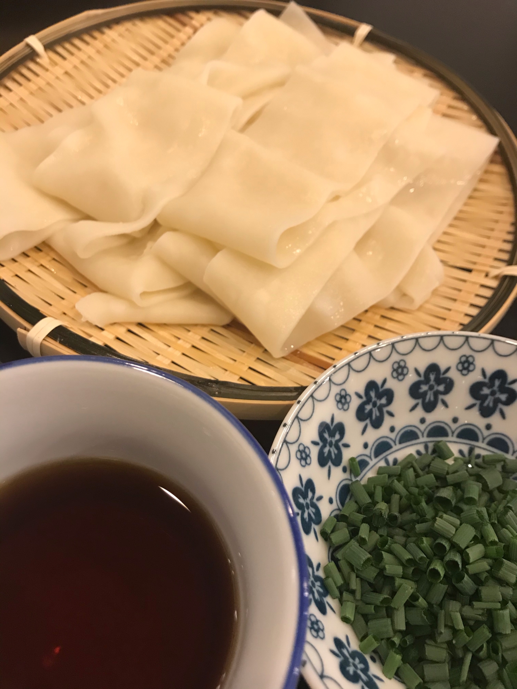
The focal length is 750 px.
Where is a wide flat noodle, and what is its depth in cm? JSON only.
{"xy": [401, 231], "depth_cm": 27.1}
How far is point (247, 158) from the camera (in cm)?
26.4
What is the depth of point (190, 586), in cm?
16.4
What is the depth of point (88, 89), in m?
0.323
